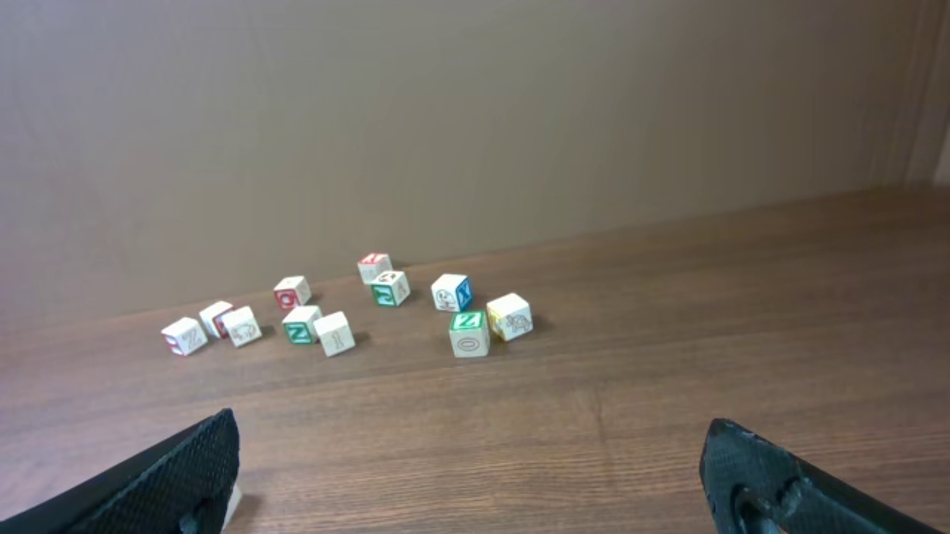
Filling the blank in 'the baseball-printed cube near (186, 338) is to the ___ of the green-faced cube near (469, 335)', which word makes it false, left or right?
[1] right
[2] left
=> 1
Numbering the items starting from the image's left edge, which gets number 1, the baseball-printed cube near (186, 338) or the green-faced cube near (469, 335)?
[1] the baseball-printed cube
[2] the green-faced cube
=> 1
